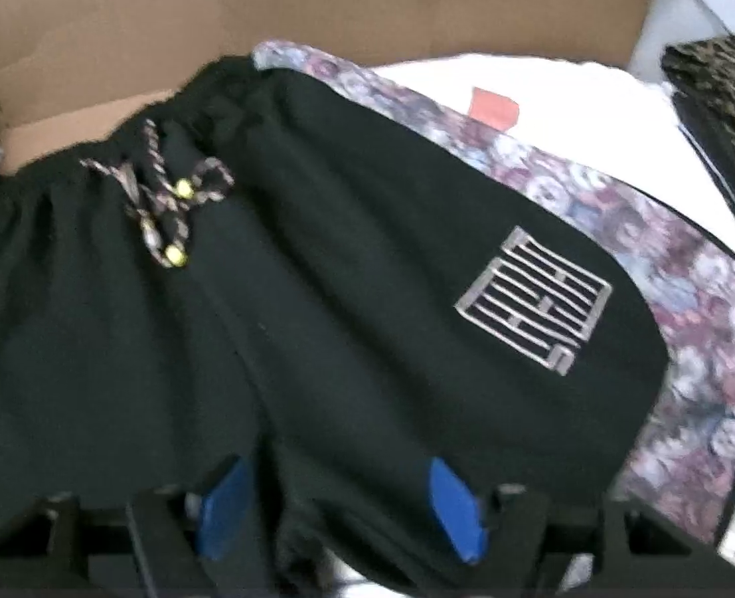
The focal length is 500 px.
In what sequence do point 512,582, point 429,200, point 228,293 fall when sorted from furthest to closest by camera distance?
point 429,200
point 228,293
point 512,582

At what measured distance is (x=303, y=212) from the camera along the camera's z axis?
0.34 meters

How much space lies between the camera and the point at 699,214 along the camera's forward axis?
1.148 ft

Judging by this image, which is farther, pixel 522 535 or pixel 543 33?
pixel 543 33

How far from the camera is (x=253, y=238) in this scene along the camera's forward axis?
0.31 meters

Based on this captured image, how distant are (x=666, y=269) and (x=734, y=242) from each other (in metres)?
0.10

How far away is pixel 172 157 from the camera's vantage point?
0.34 meters

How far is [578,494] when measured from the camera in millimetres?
238

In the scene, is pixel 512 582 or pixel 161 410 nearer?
pixel 512 582

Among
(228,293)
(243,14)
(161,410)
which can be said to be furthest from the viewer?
(243,14)

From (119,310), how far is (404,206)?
0.21 meters

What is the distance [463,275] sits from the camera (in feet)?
1.03

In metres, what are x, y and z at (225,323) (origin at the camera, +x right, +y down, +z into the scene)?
(-0.086, 0.014, 0.289)

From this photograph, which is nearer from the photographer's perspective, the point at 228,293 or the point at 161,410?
the point at 161,410

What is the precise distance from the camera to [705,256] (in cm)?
31.9

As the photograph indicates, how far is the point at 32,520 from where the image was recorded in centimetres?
7.2

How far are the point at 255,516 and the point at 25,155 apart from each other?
0.51m

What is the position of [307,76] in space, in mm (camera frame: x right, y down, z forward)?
(-50, -194, 395)

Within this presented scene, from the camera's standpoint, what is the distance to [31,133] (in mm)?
482

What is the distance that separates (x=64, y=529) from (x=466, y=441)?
22.0 centimetres

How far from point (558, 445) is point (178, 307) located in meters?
0.24

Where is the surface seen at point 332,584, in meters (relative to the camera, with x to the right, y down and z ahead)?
(-0.017, 0.145, 0.220)

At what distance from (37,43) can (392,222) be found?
478 millimetres
